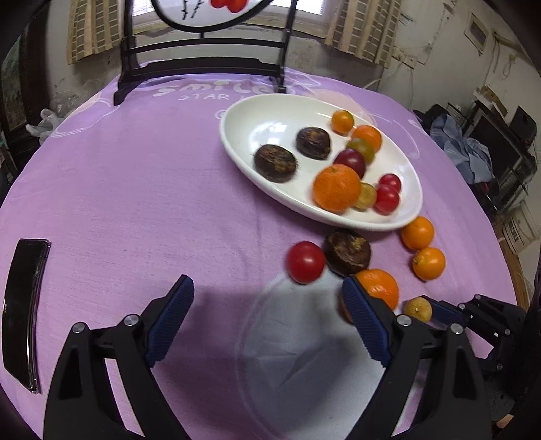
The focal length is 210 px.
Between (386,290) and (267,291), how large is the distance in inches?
3.38

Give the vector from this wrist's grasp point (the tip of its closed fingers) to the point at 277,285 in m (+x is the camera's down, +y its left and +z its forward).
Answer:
(0.011, -0.008, 0.017)

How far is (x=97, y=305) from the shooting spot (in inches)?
4.29

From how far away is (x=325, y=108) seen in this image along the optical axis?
11.56 inches

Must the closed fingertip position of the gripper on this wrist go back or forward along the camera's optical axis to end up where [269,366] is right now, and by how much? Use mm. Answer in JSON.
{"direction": "back", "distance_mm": 18}

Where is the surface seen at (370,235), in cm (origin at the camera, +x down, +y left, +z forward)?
(1.2, -10.1, 18.8)

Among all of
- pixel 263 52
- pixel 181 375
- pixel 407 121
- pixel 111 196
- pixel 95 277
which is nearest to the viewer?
pixel 181 375

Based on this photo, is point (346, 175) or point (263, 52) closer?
point (346, 175)

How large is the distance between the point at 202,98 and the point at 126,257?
0.283 metres

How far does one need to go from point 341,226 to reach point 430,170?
0.987 feet

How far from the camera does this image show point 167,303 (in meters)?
0.083

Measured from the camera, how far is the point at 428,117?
2.649 feet

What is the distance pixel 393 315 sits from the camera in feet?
0.240

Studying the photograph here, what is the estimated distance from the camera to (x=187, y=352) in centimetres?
10.9

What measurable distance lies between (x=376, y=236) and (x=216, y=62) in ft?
1.423

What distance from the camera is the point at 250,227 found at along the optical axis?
171mm

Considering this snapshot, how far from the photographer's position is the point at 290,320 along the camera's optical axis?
0.134 metres

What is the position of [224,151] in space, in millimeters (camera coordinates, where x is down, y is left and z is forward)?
(-81, 49, 222)

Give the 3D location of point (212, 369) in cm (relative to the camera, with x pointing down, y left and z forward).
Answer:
(9.3, 3.5, 10.6)

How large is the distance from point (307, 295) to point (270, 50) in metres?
1.077

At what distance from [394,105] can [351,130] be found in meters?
0.375

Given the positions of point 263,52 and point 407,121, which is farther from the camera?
point 263,52

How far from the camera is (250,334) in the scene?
0.407 feet

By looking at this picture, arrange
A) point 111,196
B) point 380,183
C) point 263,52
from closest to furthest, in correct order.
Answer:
1. point 111,196
2. point 380,183
3. point 263,52

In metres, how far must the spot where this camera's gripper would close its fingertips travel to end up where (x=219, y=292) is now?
0.037

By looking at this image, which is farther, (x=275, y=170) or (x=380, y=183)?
(x=380, y=183)

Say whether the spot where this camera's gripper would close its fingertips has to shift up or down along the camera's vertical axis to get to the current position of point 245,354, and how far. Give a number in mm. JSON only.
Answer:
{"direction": "down", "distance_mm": 51}
